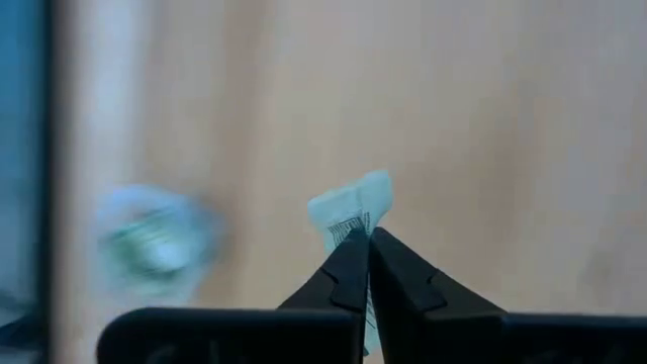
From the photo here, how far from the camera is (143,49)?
0.28 m

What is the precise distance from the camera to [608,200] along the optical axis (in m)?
0.18

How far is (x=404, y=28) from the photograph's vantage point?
0.21 meters

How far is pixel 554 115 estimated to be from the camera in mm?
186

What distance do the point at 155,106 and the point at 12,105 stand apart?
0.17 m

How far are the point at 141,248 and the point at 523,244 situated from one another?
25.4 cm

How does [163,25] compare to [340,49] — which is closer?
[340,49]

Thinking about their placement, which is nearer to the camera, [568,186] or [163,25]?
[568,186]

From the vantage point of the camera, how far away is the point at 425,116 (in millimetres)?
209

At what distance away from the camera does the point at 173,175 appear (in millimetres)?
281

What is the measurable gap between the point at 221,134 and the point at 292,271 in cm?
12.1

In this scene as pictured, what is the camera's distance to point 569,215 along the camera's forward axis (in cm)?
18.7

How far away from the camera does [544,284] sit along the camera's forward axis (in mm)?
194

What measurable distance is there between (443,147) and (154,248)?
0.682ft

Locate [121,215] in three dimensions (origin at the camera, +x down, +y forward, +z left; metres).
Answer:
(0.022, 0.238, 0.150)

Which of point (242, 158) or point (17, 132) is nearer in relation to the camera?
point (242, 158)

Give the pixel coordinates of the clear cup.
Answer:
(154, 240)

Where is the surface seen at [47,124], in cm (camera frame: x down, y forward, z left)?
(-6.2, 32.9, 28.4)
